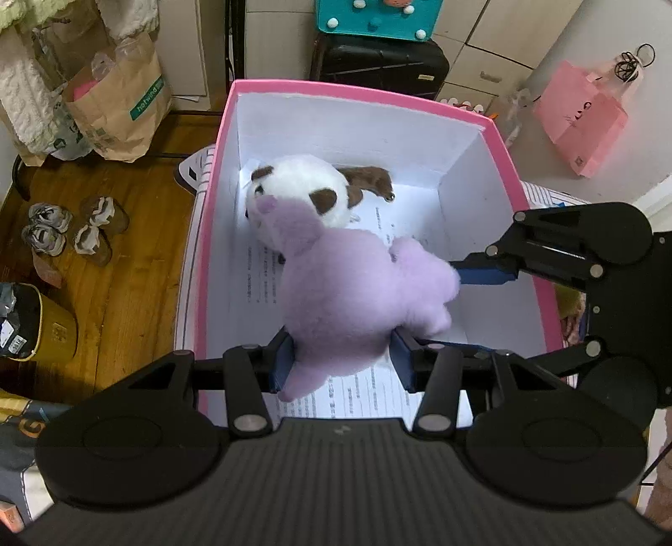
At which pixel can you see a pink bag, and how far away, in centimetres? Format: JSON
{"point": [588, 122], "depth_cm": 64.2}

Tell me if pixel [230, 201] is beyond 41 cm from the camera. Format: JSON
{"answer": false}

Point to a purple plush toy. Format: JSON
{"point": [353, 294]}

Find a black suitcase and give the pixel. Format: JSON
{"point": [378, 63]}

